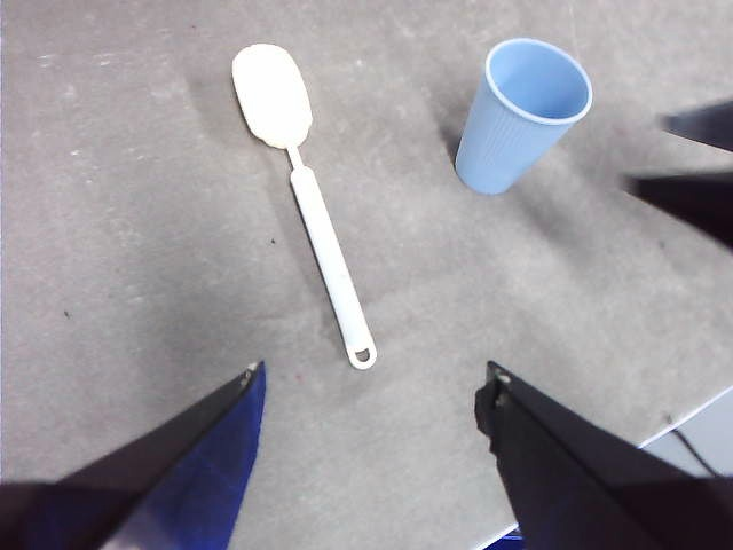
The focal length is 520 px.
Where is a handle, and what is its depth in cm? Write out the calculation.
Position in the image: (355, 331)
Endpoints: (300, 166), (367, 368)
Apparent span = sqrt((367 - 300)**2 + (368 - 166)**2) = 213 px
Real span ~ 16.5 cm
Depth = focal length * real span / apparent span = 520 * 16.5 / 213 = 40.3 cm
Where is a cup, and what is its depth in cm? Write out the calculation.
Position in the image: (535, 92)
Endpoints: (480, 80), (546, 149)
Apparent span = sqrt((546 - 480)**2 + (149 - 80)**2) = 95 px
Real span ~ 7.3 cm
Depth = focal length * real span / apparent span = 520 * 7.3 / 95 = 40.0 cm
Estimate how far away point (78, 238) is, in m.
0.368
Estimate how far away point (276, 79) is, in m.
0.409
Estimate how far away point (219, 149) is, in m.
0.427
